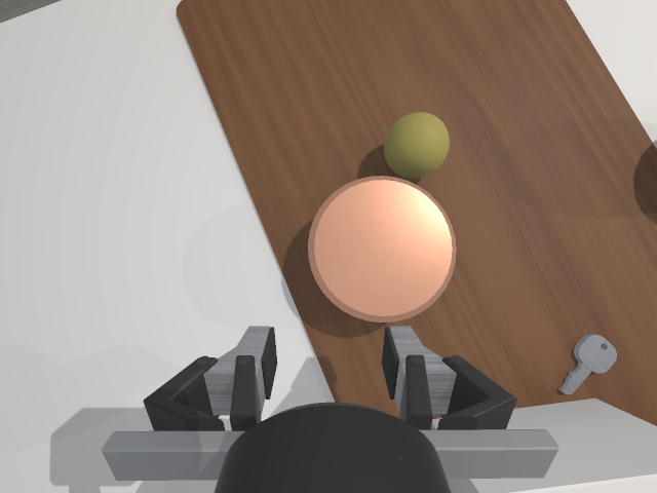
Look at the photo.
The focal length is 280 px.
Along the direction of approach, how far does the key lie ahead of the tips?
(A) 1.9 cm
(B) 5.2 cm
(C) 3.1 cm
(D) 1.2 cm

C

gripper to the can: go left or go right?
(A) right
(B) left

A

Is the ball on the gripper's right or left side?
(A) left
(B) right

B

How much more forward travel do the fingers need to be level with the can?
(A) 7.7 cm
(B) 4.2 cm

B

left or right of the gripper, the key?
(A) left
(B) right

B

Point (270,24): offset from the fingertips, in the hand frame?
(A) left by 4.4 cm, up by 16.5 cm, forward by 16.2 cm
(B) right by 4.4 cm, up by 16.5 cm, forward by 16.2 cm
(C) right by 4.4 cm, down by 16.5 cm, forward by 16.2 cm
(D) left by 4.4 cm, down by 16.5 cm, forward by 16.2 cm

A

